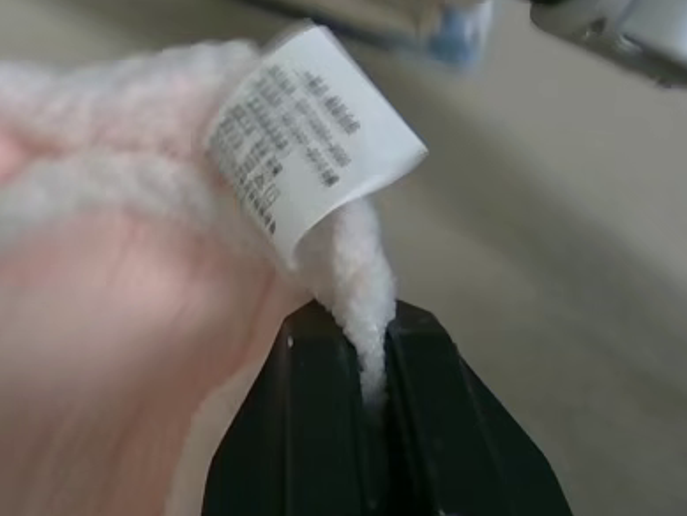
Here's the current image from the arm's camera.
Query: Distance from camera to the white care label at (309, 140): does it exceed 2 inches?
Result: Yes
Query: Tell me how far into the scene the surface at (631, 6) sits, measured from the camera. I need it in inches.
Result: 7.7 inches
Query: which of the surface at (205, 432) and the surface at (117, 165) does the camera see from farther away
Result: The surface at (117, 165)
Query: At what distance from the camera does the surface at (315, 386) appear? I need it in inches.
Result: 2.7 inches
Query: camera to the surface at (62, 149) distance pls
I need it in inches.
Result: 4.4 inches
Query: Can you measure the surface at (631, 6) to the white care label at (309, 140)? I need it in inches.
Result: 5.7 inches
